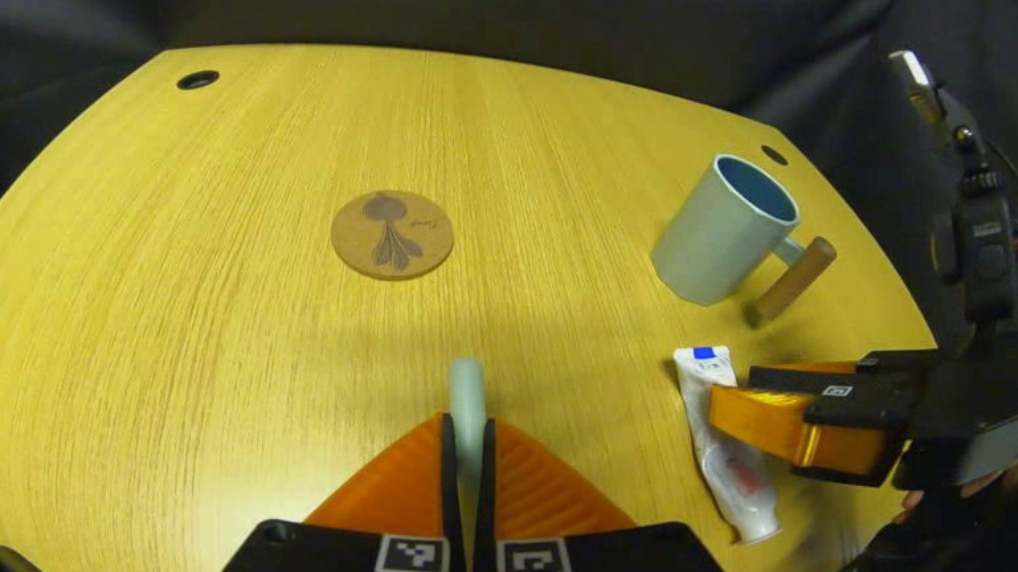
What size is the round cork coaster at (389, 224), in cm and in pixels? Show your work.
Physical size ≈ 7.9 cm
Edges: (331, 234), (452, 234)
Size in pixels = 452 - 331 = 121 px
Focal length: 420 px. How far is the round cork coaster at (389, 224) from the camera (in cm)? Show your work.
Distance from the camera = focal length × physical size / size in pixels = 420 × 7.9 / 121 = 27.4 cm
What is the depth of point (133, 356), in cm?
17.3
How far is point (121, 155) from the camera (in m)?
0.278
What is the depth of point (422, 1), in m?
0.453
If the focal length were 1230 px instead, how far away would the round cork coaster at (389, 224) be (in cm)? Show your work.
Distance from the camera = focal length × physical size / size in pixels = 1230 × 7.9 / 121 = 80.3 cm
